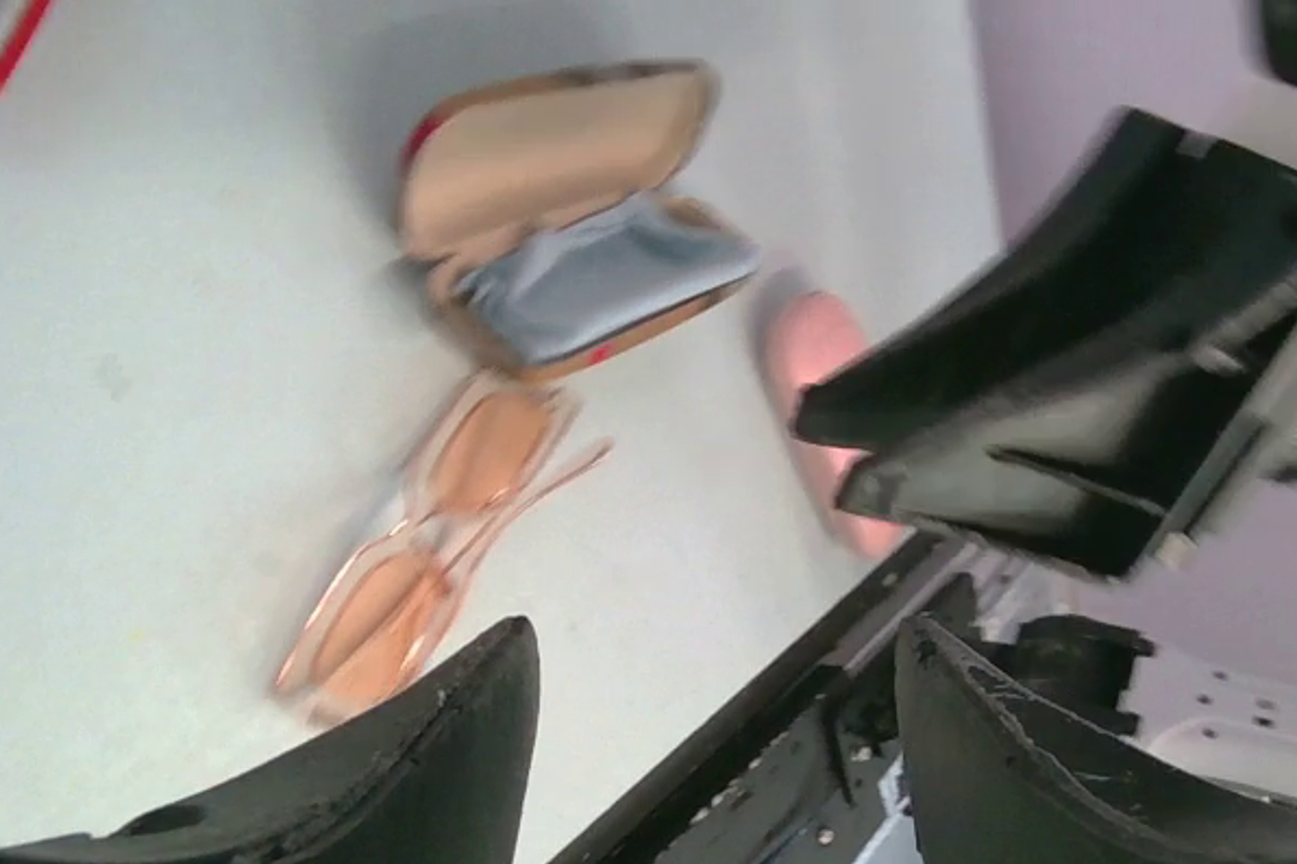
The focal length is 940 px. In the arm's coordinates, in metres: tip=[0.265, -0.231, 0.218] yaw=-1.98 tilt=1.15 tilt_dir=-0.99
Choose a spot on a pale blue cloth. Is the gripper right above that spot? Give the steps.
Pale blue cloth: pixel (608, 270)
Spot straight below the gripper: (187, 581)
Error right in the picture ≈ 0.151 m
Error up in the picture ≈ 0.119 m
Picture right, in the arm's axes = (cos(yaw), sin(yaw)) = (cos(-1.98), sin(-1.98)) = (-0.398, -0.917)
Picture up, in the arm's axes = (-sin(yaw), cos(yaw)) = (0.917, -0.398)
Move = error right * picture right + error up * picture up = 0.151 * (-0.398, -0.917) + 0.119 * (0.917, -0.398) = (0.049, -0.186) m
Target = tip + move = (0.265, -0.231) + (0.049, -0.186) = (0.314, -0.417) m
Distance to move = sqrt(0.049^2 + (-0.186)^2) = 0.192 m
Lined up (within 0.02 m)? 0.192 >= 0.02, so no
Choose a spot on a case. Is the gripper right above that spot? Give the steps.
Case: pixel (532, 151)
Spot straight below the gripper: (187, 581)
Error right in the picture ≈ 0.103 m
Error up in the picture ≈ 0.152 m
Picture right, in the arm's axes = (cos(yaw), sin(yaw)) = (cos(-1.98), sin(-1.98)) = (-0.398, -0.917)
Picture up, in the arm's axes = (-sin(yaw), cos(yaw)) = (0.917, -0.398)
Move = error right * picture right + error up * picture up = 0.103 * (-0.398, -0.917) + 0.152 * (0.917, -0.398) = (0.098, -0.155) m
Target = tip + move = (0.265, -0.231) + (0.098, -0.155) = (0.363, -0.386) m
Distance to move = sqrt(0.098^2 + (-0.155)^2) = 0.183 m
Lined up (within 0.02 m)? 0.183 >= 0.02, so no
